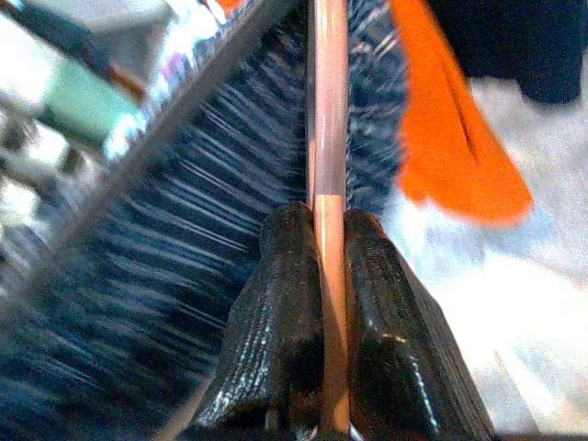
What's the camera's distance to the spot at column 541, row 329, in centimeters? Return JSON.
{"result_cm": 66.9}
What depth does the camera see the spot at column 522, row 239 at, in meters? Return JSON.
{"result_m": 0.741}
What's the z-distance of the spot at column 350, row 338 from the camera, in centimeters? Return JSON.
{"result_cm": 6.7}
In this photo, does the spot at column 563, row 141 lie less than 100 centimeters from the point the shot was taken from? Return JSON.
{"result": true}
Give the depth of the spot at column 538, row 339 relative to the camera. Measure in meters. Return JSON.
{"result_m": 0.666}
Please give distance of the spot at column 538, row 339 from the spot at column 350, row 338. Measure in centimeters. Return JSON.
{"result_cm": 76.2}
